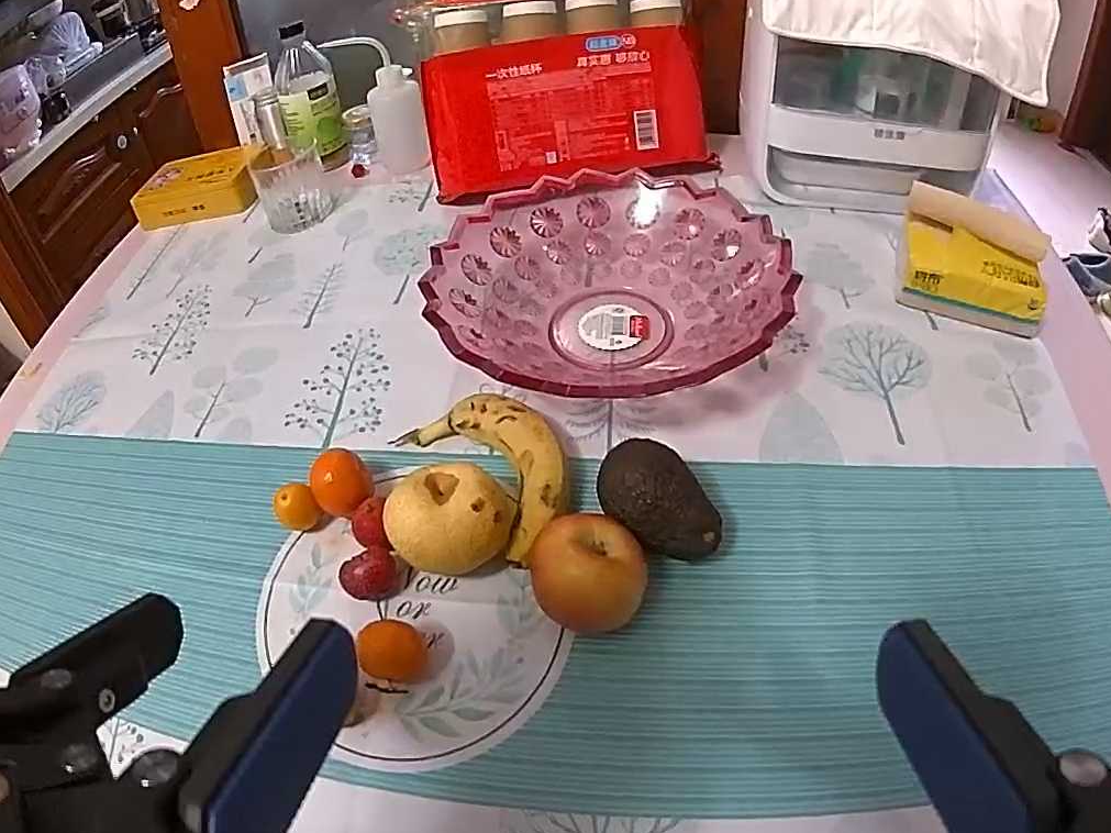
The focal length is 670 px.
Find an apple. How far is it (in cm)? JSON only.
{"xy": [587, 564], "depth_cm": 33.8}
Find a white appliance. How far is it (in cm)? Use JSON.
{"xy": [891, 43], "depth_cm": 46.8}
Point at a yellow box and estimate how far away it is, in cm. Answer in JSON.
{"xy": [202, 187], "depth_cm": 66.7}
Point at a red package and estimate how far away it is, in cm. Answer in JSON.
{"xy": [513, 112], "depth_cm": 60.3}
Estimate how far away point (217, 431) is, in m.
0.473
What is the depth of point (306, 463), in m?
0.452
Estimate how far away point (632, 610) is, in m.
0.348
